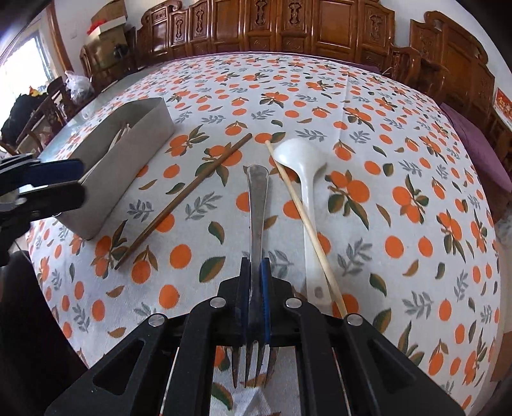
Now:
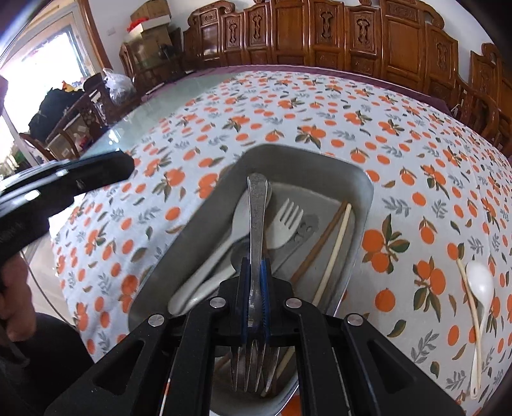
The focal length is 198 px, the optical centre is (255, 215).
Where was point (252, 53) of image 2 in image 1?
[195, 46]
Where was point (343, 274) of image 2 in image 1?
[150, 160]
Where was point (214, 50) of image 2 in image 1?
[163, 46]
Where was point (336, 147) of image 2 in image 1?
[190, 98]
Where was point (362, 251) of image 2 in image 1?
[168, 147]
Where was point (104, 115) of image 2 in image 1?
[66, 115]
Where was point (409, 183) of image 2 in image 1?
[236, 105]
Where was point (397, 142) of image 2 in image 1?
[250, 84]
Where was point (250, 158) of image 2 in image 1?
[118, 113]
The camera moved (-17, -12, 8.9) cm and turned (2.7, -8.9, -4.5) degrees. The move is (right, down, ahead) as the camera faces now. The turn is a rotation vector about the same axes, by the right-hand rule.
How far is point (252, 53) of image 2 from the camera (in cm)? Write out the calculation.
In image 1: (195, 46)
Lens distortion: too large to triangulate
Depth: about 105.2 cm
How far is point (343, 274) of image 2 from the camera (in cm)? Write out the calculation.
In image 1: (150, 160)
Lens distortion: too large to triangulate
Depth: about 15.4 cm
